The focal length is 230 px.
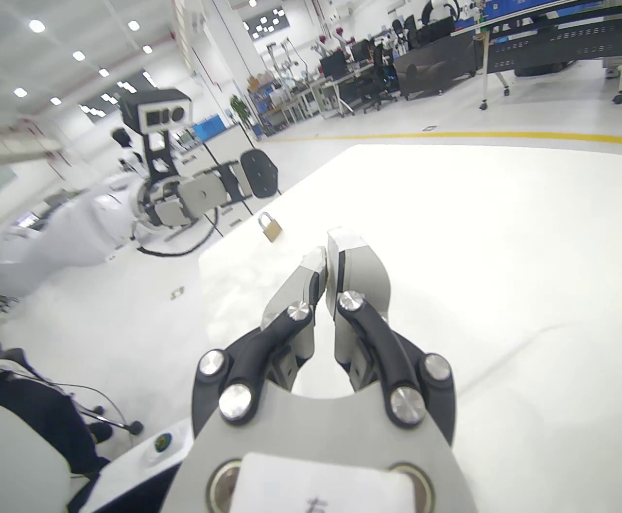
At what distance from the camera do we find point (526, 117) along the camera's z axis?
1.813 meters

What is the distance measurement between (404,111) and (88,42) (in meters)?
5.976

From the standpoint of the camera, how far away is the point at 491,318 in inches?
8.24

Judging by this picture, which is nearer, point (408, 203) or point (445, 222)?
point (445, 222)

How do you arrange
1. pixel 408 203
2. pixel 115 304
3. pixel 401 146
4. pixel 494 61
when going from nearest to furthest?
1. pixel 408 203
2. pixel 401 146
3. pixel 494 61
4. pixel 115 304

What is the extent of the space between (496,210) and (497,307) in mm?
154

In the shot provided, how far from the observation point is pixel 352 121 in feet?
14.413

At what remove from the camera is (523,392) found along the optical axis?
0.159 m

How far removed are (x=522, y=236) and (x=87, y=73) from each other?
738.8 centimetres

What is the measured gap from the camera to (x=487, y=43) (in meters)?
1.978

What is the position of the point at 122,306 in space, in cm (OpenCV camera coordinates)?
(-211.4, 72.2, 240.6)

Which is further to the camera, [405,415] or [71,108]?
[71,108]

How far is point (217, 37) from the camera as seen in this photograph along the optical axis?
14.230 feet

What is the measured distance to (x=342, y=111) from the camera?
16.027 ft

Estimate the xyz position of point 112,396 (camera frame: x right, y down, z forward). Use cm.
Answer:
(-142.6, 109.8, 146.9)

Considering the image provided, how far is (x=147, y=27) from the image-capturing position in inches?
174.98

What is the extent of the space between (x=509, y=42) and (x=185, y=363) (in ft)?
12.012

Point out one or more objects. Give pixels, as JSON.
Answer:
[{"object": "silver shackle", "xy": [261, 219]}]
